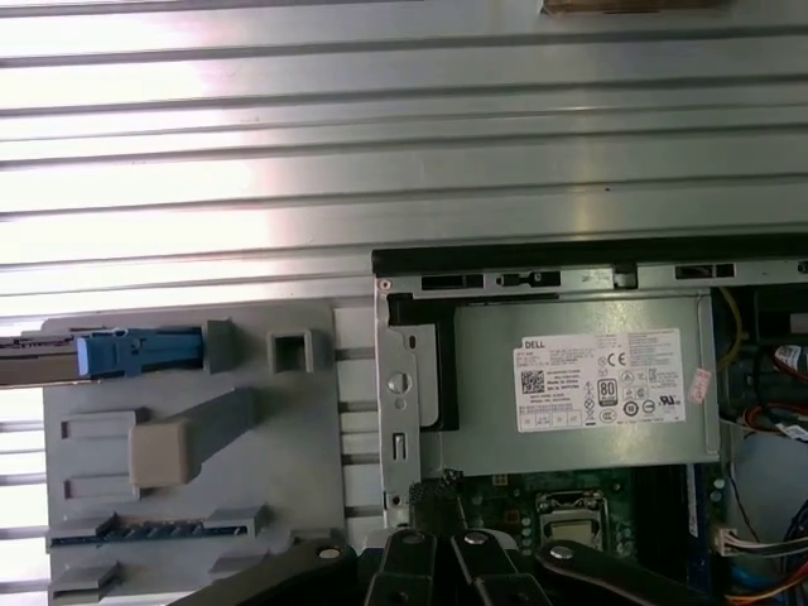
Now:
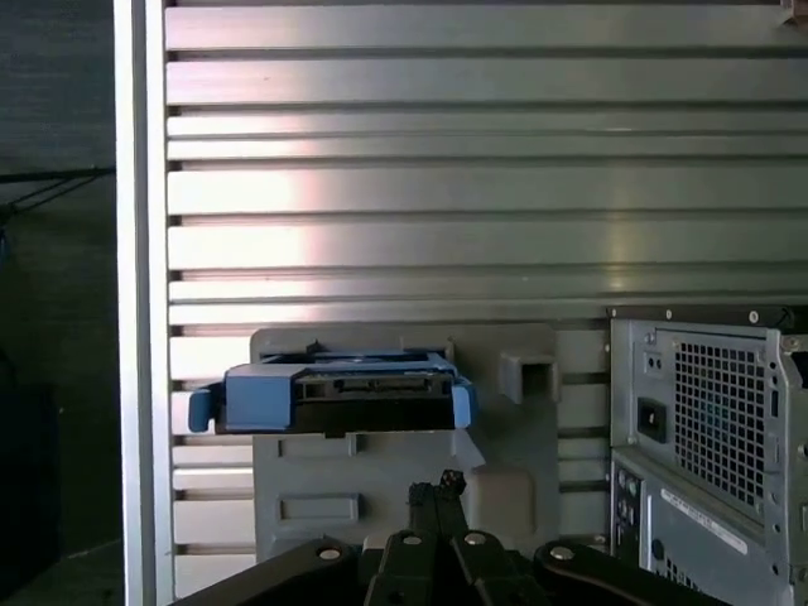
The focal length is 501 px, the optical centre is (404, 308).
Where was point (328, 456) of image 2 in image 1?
[115, 436]
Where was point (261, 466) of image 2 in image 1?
[53, 448]
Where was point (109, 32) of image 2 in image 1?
hidden
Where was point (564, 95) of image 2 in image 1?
[336, 86]
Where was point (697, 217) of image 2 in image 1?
[469, 195]
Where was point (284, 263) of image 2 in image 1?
[76, 254]
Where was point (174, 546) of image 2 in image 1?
out of view
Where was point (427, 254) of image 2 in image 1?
[209, 241]
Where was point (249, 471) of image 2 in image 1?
[44, 454]
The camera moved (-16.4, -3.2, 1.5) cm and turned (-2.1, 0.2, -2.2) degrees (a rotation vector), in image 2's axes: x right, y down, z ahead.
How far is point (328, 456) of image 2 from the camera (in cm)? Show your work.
In image 1: (115, 436)
Lens distortion: small
With the camera's turn undone = (115, 436) rotated by (2.1, -0.2, 2.2) degrees = (111, 406)
Shift in x = 111 - 328 = -217 px
Pixels from centre = 111 - 404 = -293 px
Depth = (focal length * move right - pixels from centre * move ahead) / shift = (501 * (-16.4) - (-293) * 1.5) / (-217) = (-8216.4 - (-439.5)) / (-217) = -7776.9 / (-217) = 35.8 cm
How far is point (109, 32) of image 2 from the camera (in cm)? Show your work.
In image 1: hidden, so can't triangulate
Depth: about 119.7 cm
